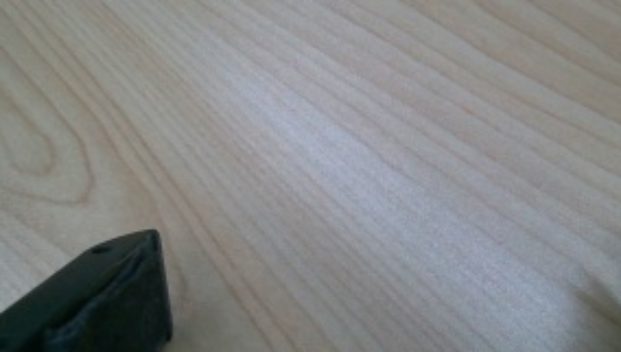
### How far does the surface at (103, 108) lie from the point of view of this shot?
12.8 centimetres

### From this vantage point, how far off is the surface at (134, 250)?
7.5 centimetres

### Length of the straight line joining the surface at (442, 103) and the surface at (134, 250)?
8.1 centimetres

